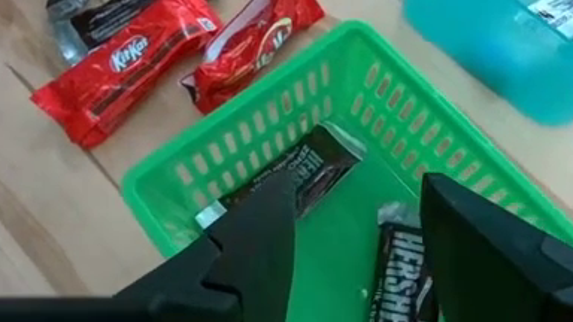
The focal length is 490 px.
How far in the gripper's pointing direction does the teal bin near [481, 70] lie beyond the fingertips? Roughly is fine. Approx. 6 in.
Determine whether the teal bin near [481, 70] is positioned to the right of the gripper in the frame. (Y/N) Y.
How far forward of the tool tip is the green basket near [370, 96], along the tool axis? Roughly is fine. Approx. 4 in.
